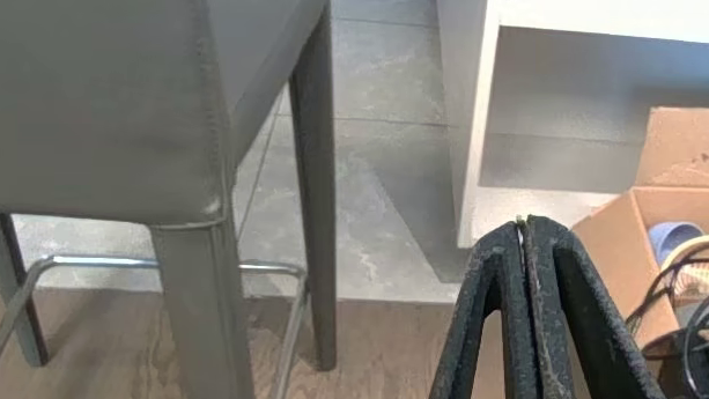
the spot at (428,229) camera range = 1.362 meters
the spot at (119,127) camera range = 0.401 meters
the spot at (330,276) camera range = 0.970 meters
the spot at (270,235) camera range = 1.346 meters
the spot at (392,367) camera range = 1.070 meters
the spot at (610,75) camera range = 1.350 meters
